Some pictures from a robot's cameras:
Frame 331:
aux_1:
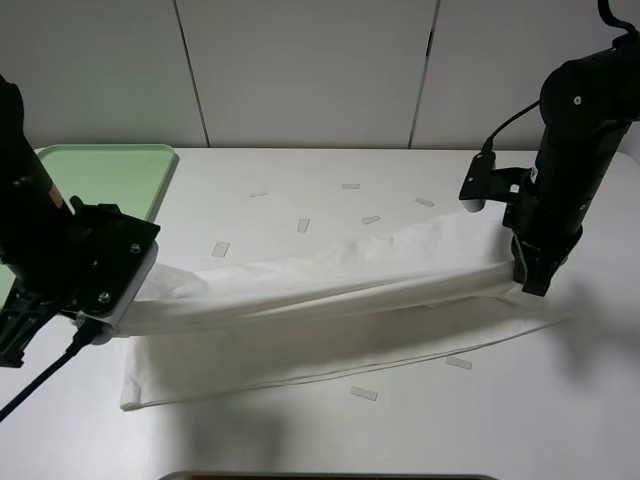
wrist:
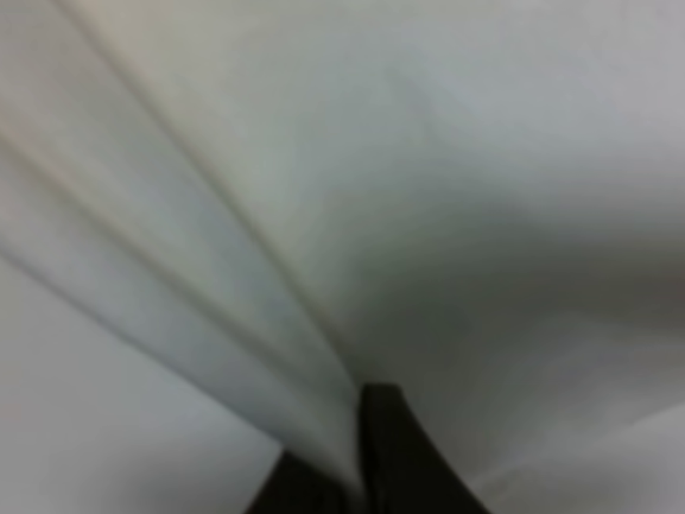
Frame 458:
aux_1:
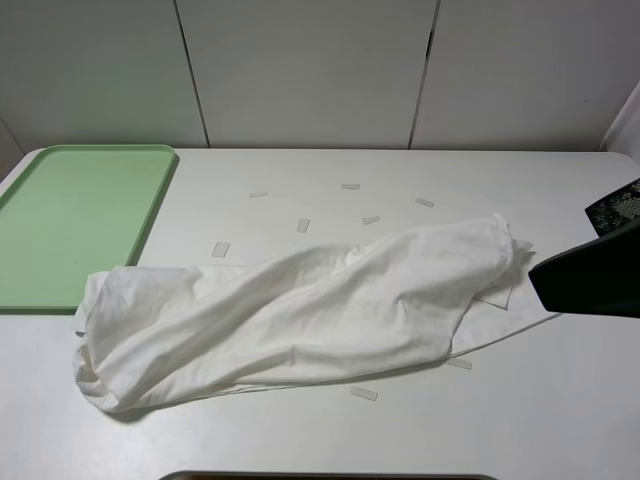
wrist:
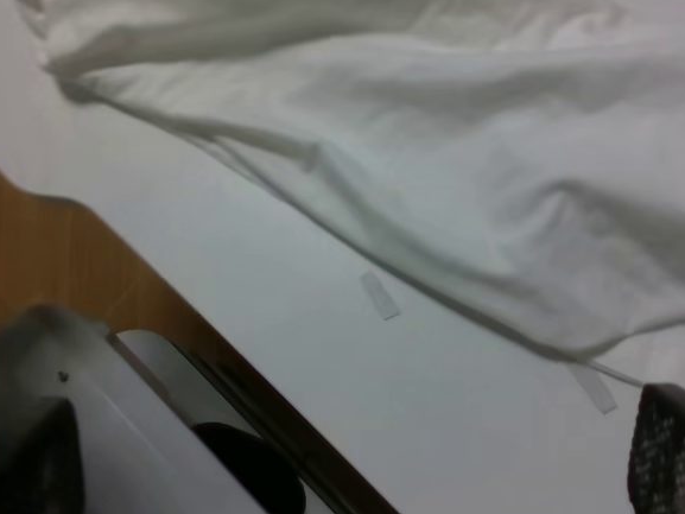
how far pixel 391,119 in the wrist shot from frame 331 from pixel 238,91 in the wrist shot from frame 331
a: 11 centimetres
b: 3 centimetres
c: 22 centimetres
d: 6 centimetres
b: 3 centimetres
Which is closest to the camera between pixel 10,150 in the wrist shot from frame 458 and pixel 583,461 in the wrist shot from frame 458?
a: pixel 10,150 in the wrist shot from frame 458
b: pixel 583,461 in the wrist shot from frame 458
b: pixel 583,461 in the wrist shot from frame 458
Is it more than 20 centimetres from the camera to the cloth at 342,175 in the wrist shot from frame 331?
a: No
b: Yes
a: No
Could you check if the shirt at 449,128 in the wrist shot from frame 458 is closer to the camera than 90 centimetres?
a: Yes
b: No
a: Yes
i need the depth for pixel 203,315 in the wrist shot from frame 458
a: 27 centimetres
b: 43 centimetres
b: 43 centimetres
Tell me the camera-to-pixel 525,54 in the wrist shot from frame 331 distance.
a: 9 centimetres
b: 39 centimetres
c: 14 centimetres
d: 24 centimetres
c: 14 centimetres
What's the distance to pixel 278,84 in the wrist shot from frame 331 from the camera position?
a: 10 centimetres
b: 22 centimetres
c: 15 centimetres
c: 15 centimetres
